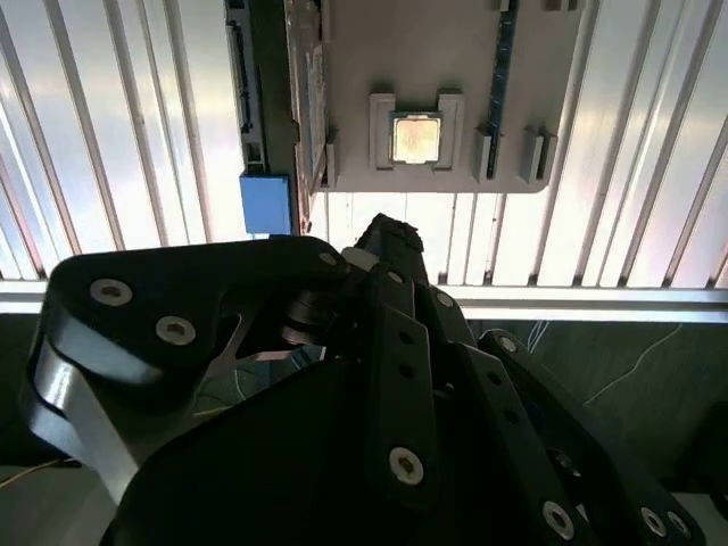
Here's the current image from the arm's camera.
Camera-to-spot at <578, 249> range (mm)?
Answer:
384 millimetres
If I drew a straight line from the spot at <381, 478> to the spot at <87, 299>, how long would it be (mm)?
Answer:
54 millimetres
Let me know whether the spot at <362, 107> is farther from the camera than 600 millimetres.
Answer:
no
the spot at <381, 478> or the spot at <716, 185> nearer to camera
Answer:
the spot at <381, 478>
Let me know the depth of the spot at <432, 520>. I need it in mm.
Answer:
67 millimetres
